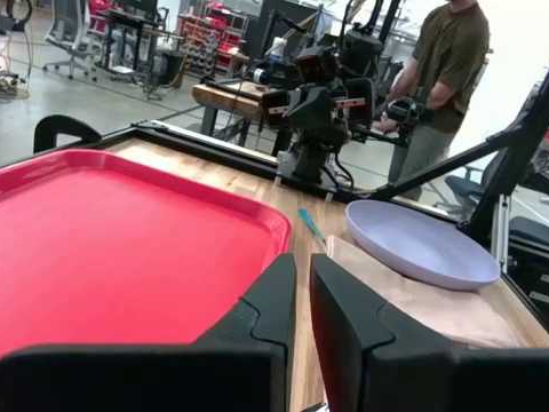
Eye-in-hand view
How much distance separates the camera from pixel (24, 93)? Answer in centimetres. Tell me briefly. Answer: About 370.0 cm from the camera.
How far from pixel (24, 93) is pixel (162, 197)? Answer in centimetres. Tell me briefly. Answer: Roughly 409.9 cm in a straight line.
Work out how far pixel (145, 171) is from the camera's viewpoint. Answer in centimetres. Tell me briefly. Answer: Pixel (145, 171) sits about 57.3 cm away.
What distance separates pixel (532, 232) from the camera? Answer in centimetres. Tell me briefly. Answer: 242.6 cm from the camera.
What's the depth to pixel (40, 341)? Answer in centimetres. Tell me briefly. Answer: 26.6 cm or so.
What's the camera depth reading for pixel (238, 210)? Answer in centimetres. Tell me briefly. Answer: Looks like 56.7 cm.
